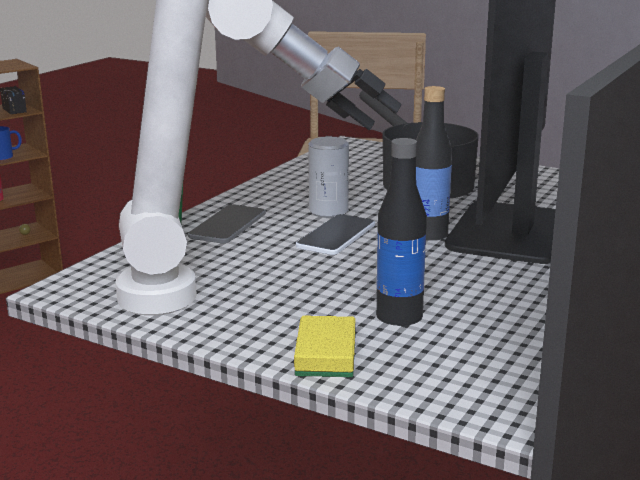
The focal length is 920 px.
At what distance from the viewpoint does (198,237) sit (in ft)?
4.691

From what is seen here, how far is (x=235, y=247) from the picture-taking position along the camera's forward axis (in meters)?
1.404

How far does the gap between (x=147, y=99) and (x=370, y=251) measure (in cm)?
43.1

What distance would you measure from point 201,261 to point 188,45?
36.9 centimetres

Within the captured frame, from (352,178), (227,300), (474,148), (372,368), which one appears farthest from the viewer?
(352,178)

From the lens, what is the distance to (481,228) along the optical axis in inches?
56.81

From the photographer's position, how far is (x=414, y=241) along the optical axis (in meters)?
1.119

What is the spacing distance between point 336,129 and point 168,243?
4.208 m

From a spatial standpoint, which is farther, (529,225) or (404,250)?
(529,225)

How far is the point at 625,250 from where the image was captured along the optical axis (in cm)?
100.7

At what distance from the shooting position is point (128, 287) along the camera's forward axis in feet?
3.898

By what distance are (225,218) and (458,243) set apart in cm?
38.1

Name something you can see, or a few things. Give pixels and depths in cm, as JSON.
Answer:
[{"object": "bottle", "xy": [401, 242], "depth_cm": 111.7}]

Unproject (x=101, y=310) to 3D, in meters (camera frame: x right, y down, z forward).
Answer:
(-0.286, 0.092, 1.206)

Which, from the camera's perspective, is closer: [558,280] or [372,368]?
[558,280]

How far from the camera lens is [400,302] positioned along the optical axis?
1147 mm

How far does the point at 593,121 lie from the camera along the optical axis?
773mm

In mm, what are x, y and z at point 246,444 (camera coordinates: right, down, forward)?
(-192, 533, 2403)
